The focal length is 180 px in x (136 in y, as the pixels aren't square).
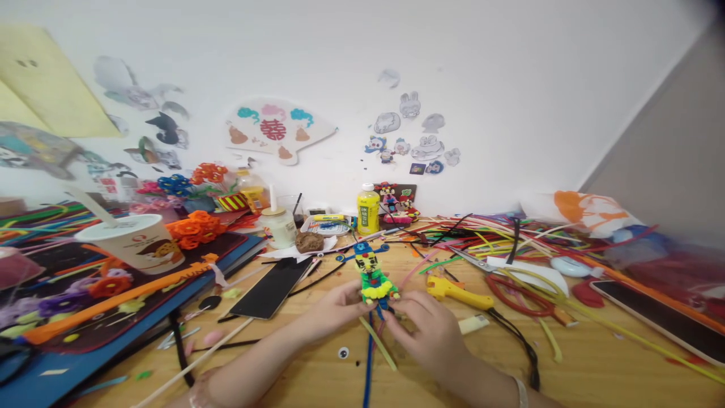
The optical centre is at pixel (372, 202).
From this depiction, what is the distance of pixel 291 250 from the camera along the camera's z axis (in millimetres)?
458

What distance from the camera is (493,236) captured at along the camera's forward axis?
49.0 centimetres

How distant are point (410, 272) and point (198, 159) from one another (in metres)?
0.75

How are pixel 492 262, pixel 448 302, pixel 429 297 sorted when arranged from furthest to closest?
pixel 492 262
pixel 448 302
pixel 429 297

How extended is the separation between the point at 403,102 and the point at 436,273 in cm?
53.9

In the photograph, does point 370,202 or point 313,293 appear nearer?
point 313,293

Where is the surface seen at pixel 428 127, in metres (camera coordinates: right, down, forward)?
(0.149, -0.267, 0.481)

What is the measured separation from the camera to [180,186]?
53.6cm

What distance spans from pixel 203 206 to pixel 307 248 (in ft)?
1.51

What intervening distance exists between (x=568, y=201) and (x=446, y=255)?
41.4 centimetres

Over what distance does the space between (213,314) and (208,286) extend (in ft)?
0.25

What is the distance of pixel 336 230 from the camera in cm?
56.1

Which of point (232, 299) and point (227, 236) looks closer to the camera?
point (232, 299)

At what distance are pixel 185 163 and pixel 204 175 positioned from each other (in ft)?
0.46

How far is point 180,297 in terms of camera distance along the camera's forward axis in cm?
32.3

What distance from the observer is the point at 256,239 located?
0.49 metres

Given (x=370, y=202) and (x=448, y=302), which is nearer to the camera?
(x=448, y=302)

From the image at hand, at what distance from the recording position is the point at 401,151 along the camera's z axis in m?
0.53

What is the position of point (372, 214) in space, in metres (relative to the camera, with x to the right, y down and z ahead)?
(-0.003, 0.043, 0.491)

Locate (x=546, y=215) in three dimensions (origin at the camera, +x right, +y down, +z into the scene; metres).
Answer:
(0.530, 0.049, 0.554)

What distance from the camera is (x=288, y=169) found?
57.1 cm

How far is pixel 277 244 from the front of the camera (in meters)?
0.47

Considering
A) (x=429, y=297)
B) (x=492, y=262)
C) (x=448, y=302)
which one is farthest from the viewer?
(x=492, y=262)
